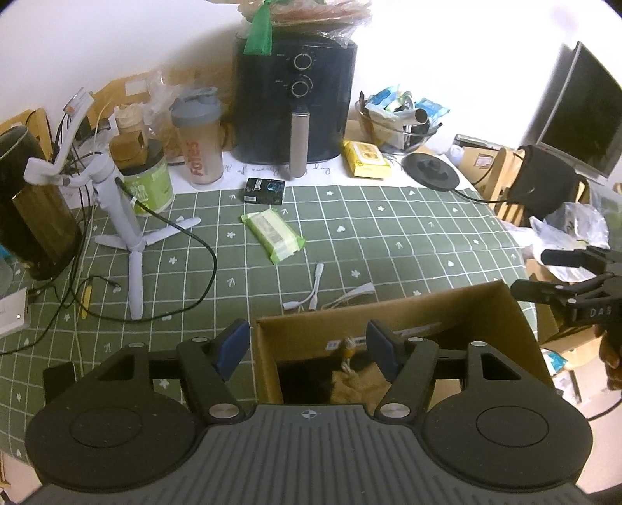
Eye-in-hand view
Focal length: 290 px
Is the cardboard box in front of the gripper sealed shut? No, it's open.
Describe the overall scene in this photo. A cluttered table with a green grid-patterned cover holds a black air fryer, bottles, cables, a white tripod and small packets. An open cardboard box sits in front of a dark robotic gripper at the bottom of the view. A screen and more clutter are visible on the right.
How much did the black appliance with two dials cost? The photo can't tell us its price.
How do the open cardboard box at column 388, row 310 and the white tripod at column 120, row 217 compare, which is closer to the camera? The open cardboard box.
